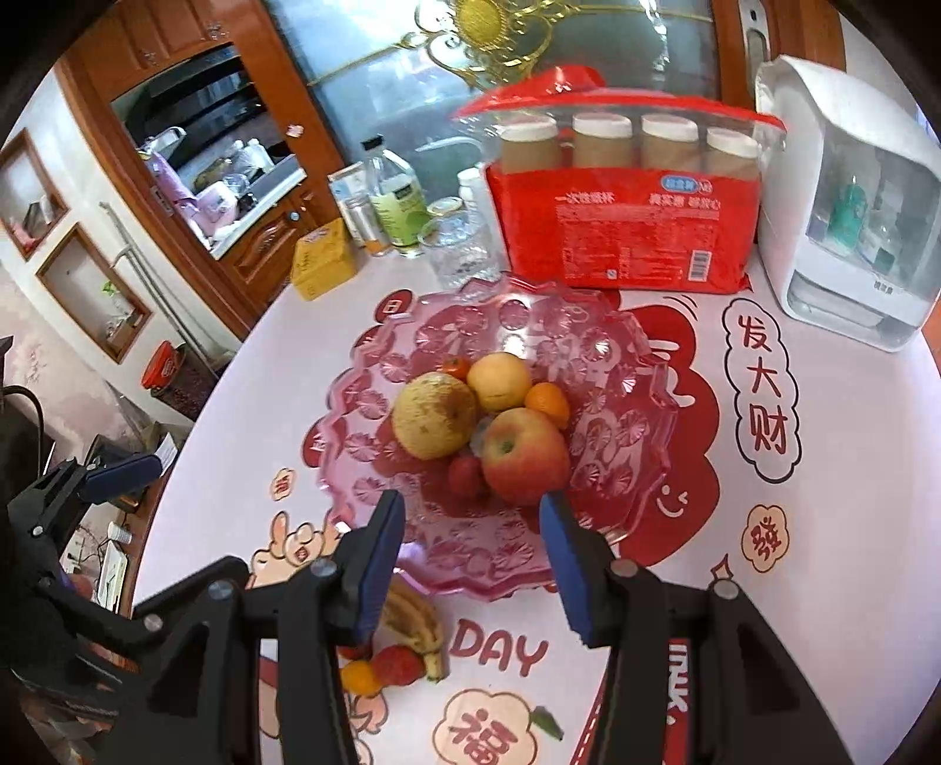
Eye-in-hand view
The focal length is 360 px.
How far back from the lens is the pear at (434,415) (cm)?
From the lens, the pear at (434,415) is about 26.2 centimeters away.

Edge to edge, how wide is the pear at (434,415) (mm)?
The breadth of the pear at (434,415) is about 71 millimeters.

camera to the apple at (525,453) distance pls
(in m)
The distance between the lens and the apple at (525,453) is 0.229 meters.

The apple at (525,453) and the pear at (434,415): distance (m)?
The segment joining the apple at (525,453) and the pear at (434,415) has a length of 0.074 meters.

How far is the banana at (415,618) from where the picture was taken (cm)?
Along the camera's viewing axis, the banana at (415,618) is 21.7 centimeters out.

